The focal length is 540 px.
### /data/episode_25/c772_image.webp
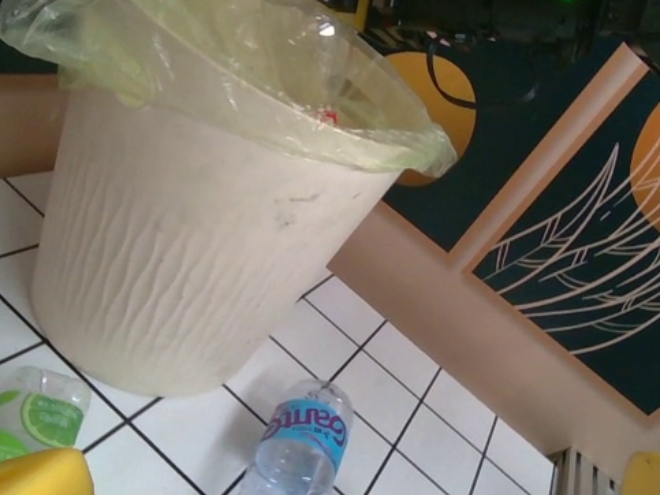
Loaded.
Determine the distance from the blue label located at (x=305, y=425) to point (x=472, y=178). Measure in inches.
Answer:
Roughly 16.8 inches.
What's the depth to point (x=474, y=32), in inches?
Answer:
Roughly 13.3 inches.
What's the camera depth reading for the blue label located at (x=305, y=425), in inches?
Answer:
Roughly 17.5 inches.
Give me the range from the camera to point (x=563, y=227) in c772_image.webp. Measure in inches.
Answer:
Roughly 27.1 inches.
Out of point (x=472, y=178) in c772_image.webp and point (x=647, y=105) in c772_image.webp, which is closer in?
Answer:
Point (x=647, y=105) in c772_image.webp.
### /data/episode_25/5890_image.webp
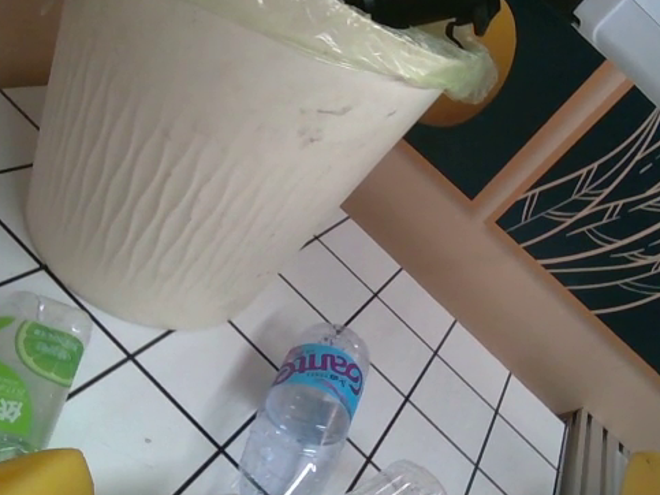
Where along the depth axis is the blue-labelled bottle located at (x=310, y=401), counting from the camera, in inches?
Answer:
Roughly 15.7 inches.
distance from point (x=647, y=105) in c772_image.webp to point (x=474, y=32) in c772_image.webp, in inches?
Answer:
Roughly 15.4 inches.
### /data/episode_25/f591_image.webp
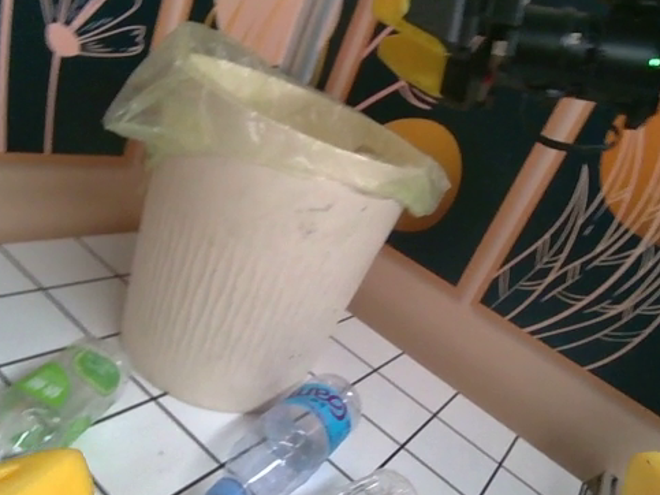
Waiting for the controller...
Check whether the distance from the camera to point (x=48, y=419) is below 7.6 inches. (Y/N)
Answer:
N.
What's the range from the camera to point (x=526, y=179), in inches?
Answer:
Roughly 29.9 inches.
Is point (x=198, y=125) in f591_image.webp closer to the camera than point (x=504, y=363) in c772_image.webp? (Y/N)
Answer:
Y.
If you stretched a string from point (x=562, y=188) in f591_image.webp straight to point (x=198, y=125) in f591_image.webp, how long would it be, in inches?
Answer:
Roughly 20.4 inches.
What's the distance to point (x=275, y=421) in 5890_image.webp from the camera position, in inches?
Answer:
Roughly 15.6 inches.
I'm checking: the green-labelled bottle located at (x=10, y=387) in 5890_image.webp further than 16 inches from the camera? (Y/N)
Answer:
N.
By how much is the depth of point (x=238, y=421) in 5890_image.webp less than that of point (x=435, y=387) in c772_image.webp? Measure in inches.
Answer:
10.6 inches.
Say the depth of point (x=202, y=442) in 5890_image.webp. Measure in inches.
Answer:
Roughly 15.7 inches.
